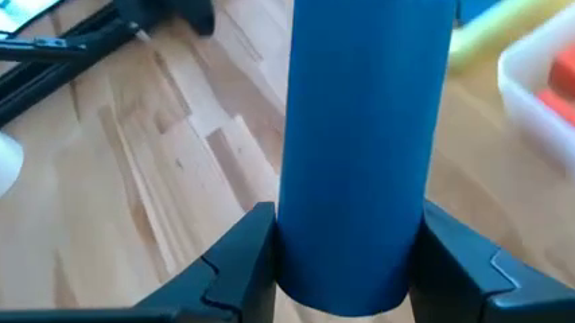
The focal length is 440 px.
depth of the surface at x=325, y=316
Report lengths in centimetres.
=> Roughly 34.2 centimetres.
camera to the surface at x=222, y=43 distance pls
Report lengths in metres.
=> Roughly 0.527 metres.
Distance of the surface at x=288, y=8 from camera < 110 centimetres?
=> Yep.
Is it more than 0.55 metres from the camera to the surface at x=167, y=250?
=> Nope.
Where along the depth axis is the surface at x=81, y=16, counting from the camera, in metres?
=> Roughly 0.655 metres.
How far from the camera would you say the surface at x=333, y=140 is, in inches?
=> Roughly 3.2 inches.
